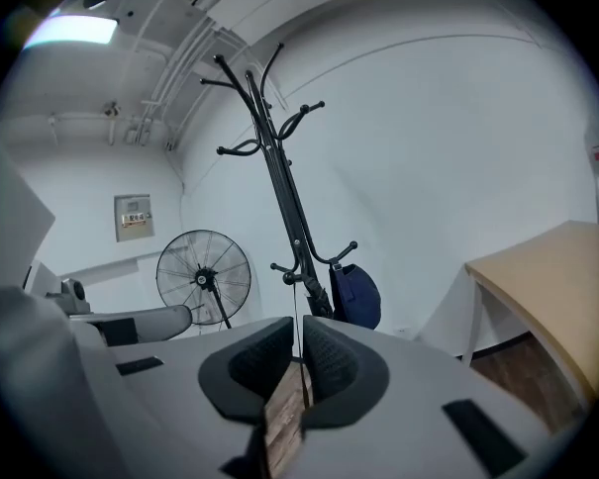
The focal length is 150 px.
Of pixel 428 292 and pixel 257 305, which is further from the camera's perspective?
pixel 257 305

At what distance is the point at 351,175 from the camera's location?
0.82 m

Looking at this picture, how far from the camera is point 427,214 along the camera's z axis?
0.66m

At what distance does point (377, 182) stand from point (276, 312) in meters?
1.25

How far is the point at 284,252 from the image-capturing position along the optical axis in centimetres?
110.7

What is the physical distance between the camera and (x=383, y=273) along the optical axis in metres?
0.81

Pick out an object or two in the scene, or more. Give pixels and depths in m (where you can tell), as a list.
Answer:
- backpack (357,295): 0.338 m
- wooden table (552,284)
- pedestal fan (205,274): 1.169 m
- coat rack (279,185): 0.378 m

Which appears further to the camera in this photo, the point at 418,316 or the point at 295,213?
the point at 418,316

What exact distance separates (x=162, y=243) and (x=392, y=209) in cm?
239.7

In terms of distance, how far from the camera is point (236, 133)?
3.955 feet

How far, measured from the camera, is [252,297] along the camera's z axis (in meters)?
1.36

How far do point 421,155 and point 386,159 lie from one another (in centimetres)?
19.7

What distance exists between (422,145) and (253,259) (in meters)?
1.43

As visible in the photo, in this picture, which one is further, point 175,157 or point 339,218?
point 175,157

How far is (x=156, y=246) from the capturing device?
143.5cm

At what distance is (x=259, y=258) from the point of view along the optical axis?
1238 mm

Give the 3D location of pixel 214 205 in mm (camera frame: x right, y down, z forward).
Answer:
(-917, -374, 1472)

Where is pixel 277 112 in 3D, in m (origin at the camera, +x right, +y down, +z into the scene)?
(-0.168, -1.015, 0.987)
